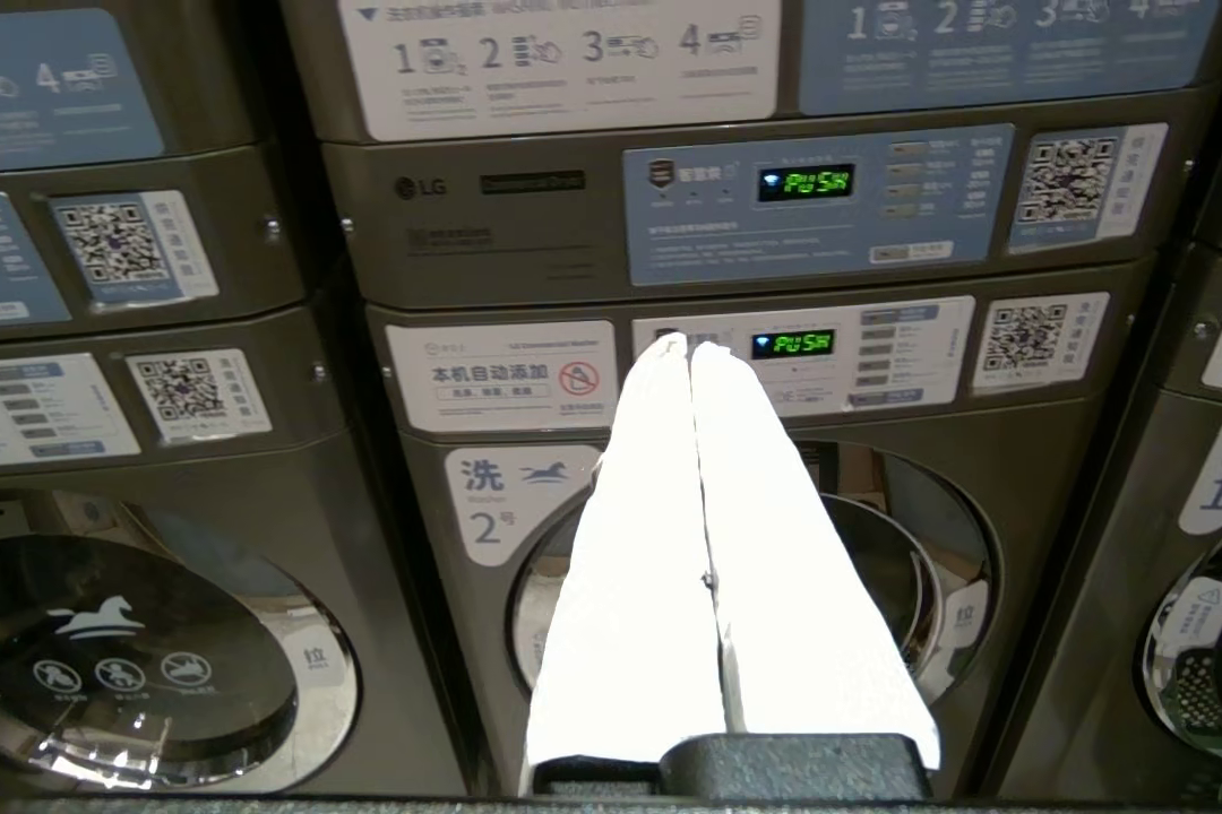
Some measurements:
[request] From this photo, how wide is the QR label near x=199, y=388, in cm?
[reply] about 9.8 cm
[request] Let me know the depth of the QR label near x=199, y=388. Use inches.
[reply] about 25.5 in
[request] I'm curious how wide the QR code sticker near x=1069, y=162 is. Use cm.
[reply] about 6.7 cm
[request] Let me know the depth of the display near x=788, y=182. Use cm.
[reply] about 54.9 cm
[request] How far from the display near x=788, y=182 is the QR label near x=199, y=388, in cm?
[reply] about 51.7 cm
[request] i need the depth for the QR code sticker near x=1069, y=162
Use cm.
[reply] about 55.6 cm
